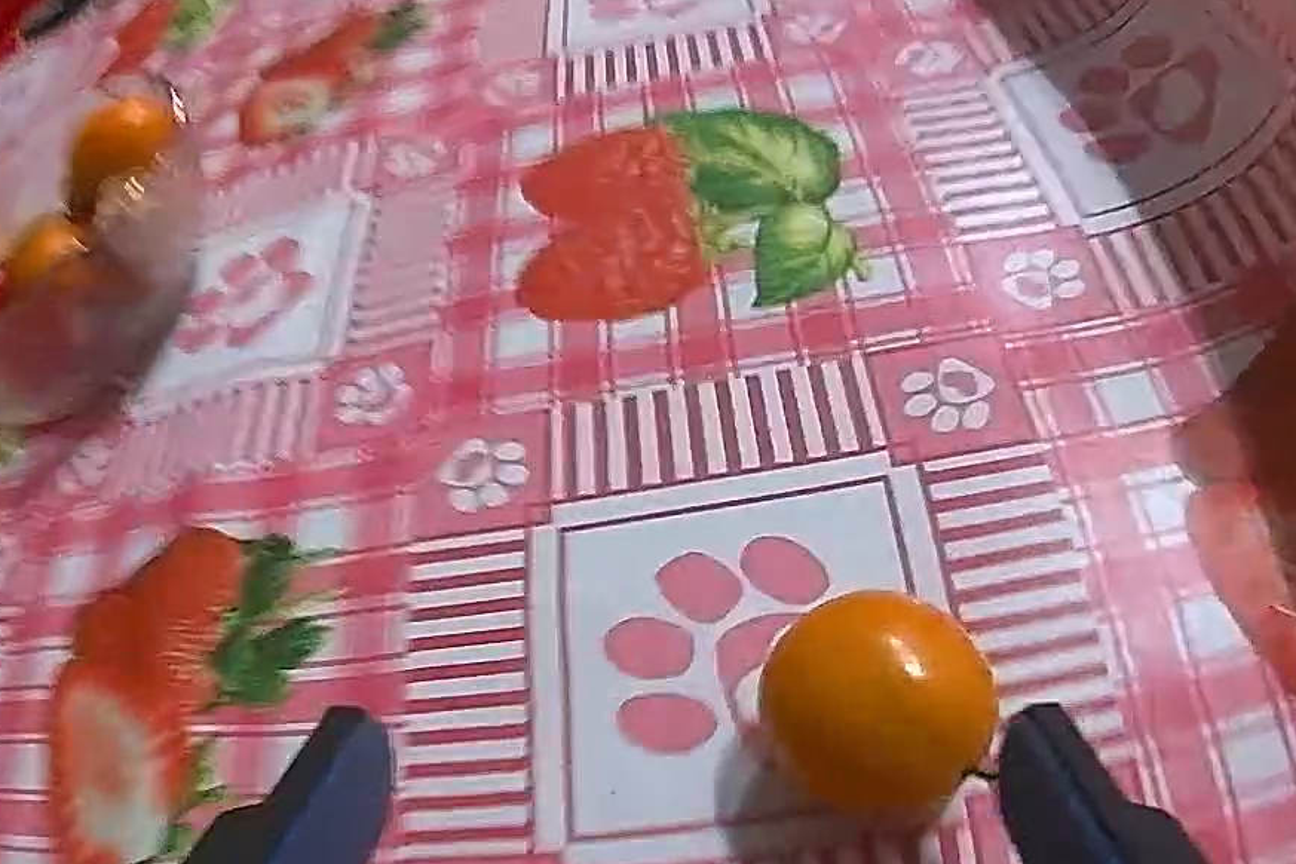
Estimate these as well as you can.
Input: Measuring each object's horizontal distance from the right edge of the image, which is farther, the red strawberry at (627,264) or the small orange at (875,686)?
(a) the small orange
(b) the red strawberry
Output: (b)
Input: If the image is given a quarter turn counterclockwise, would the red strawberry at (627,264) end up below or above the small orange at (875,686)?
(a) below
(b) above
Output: (a)
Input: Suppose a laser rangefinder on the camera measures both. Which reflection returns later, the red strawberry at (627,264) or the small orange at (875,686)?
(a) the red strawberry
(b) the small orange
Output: (a)
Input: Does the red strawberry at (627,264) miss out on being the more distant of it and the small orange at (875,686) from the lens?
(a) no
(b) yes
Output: (a)
